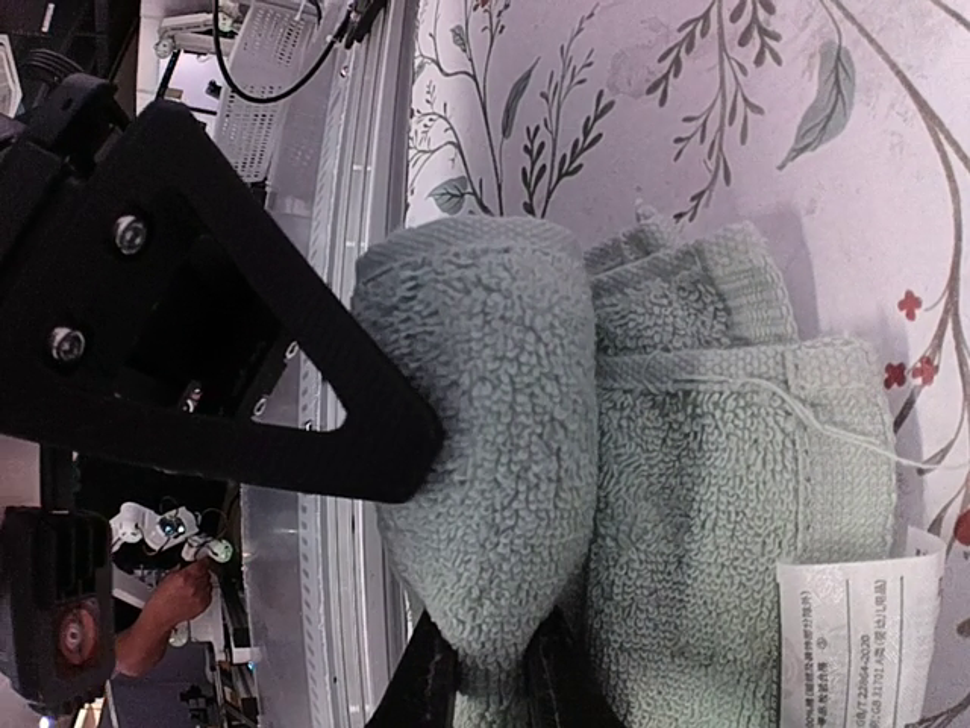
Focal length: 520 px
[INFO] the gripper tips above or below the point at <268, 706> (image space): above
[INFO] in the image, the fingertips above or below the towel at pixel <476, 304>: below
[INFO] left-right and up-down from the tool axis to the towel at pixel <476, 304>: 0.003 m left, then 0.060 m up
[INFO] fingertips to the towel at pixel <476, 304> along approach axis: 0.016 m
